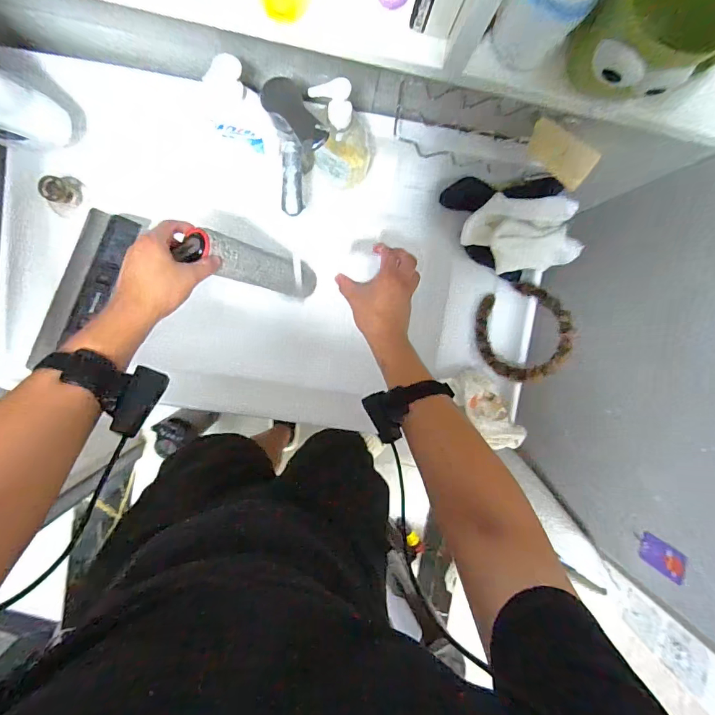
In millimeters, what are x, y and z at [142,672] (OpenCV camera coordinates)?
(-161, 236, 301)

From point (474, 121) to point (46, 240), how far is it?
2.106 ft

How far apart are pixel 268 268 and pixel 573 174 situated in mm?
438

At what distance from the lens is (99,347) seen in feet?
1.29

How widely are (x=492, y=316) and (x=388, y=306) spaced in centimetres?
21.4

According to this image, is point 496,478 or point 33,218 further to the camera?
point 33,218

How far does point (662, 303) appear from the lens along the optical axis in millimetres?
611

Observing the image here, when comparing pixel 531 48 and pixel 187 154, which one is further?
pixel 187 154

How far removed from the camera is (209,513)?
1.525 ft

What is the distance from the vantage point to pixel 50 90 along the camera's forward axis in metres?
0.56

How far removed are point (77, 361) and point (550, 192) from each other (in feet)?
2.11

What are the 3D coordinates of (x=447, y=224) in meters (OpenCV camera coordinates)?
(0.145, -0.214, 0.646)

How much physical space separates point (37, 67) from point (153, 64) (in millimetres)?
159

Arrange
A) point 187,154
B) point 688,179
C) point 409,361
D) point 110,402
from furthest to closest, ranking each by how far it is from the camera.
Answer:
point 187,154 > point 688,179 > point 409,361 > point 110,402

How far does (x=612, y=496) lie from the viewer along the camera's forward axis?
2.160 feet

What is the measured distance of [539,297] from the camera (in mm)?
626

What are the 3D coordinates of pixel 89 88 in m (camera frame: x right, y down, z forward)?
(-0.394, -0.395, 0.592)

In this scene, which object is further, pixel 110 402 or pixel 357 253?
pixel 357 253

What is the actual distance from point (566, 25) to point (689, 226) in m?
0.47

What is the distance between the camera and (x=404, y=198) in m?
0.67

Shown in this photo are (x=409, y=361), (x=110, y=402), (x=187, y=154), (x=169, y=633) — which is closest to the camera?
(x=169, y=633)

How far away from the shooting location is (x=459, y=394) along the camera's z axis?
63.6 centimetres

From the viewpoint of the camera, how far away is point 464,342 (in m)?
0.68
